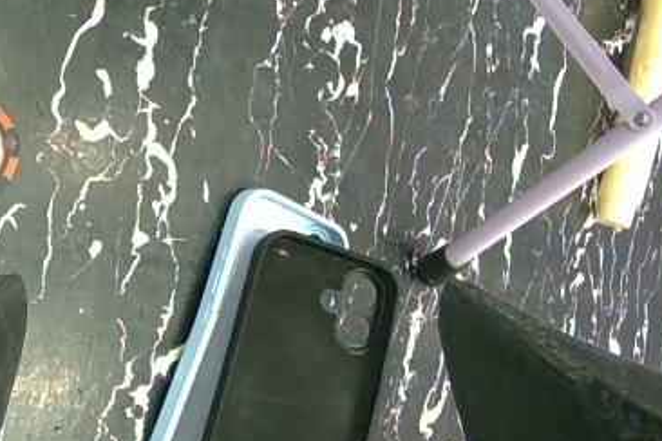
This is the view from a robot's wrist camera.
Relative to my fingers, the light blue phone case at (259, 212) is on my right.
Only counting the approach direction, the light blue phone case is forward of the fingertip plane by 13.5 centimeters.
